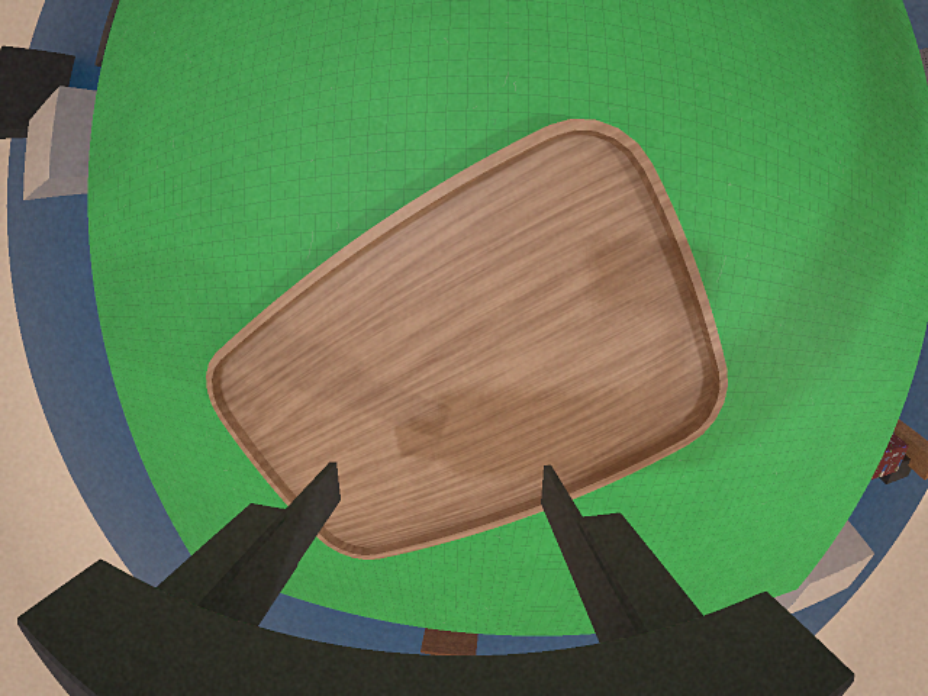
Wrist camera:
Prompt: Side of the tray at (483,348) with respect to the end effector: left or right?
Response: right

Prompt: Looking down the gripper's axis, how far ahead of the tips is point (740,511)? Round it.
Response: 2 inches

Prompt: wrist view, fingers at the tray, up or down?
Response: up

Prompt: In the wrist camera image, what side-to-side and up-down translation aligns the tool tip with point (740,511)? Round it.
Response: right 8 inches and down 3 inches

Prompt: What about point (702,402), within 10 inches of the jaw tips? Reply YES or NO.
Response: YES

Prompt: Looking at the gripper, is point (653,386) off to its left or its right?
Response: right

